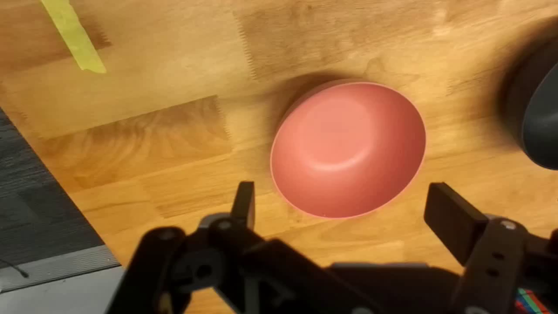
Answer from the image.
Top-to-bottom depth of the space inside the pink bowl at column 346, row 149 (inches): 2
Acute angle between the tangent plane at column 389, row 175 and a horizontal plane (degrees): 67
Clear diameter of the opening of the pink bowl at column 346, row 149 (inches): 6
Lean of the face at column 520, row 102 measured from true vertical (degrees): 14
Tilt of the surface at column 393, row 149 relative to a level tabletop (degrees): 61
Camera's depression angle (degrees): 59
